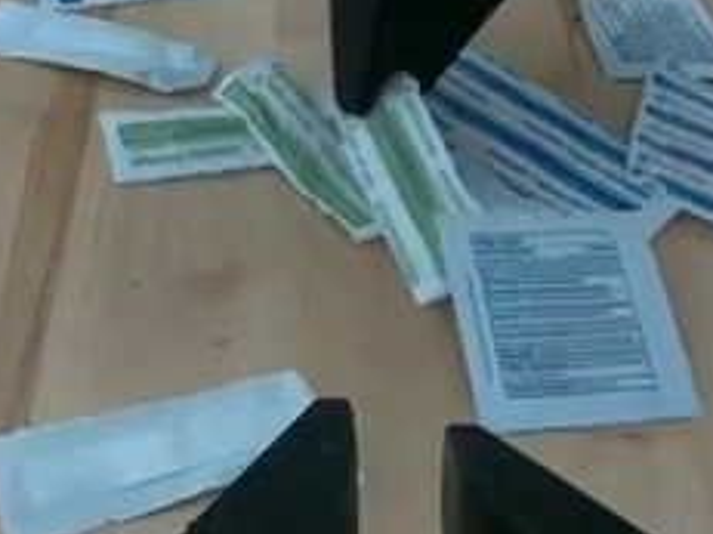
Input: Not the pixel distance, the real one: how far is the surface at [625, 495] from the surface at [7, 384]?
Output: 11.8 centimetres
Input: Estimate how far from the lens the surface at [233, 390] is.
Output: 19.0 centimetres
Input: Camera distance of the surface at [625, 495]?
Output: 19.2 centimetres
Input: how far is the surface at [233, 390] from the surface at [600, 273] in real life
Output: 9.2 centimetres
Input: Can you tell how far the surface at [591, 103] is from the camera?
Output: 28.0 centimetres
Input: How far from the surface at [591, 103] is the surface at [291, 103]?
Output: 8.5 centimetres
